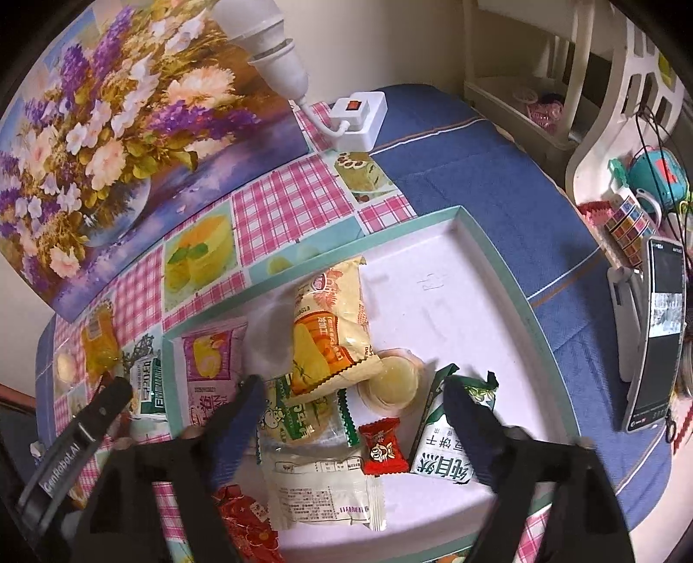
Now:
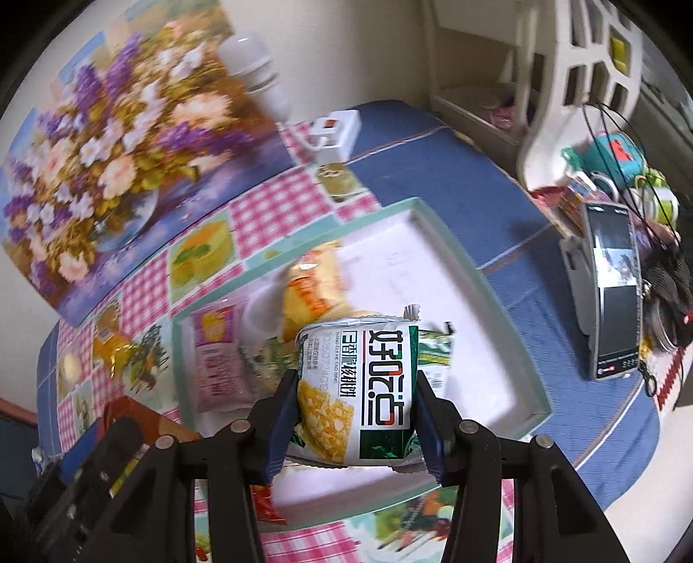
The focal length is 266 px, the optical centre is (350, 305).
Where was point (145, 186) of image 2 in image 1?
[136, 175]
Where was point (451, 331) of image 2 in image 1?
[494, 385]
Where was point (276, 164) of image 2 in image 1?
[288, 149]
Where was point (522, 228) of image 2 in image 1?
[571, 251]
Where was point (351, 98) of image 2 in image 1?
[376, 78]
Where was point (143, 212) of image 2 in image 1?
[135, 204]
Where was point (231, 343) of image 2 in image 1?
[229, 380]
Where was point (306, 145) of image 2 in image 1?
[325, 129]
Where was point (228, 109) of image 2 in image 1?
[232, 85]
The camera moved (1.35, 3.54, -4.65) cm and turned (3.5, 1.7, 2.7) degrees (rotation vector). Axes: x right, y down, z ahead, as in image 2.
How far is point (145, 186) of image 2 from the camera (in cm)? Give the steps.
Same point in image 1: (136, 175)
Lens distortion: too large to triangulate
Depth by eye ≈ 27.3 cm
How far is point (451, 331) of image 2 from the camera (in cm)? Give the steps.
Same point in image 1: (494, 385)
Lens distortion: too large to triangulate
Depth by eye ≈ 19.2 cm
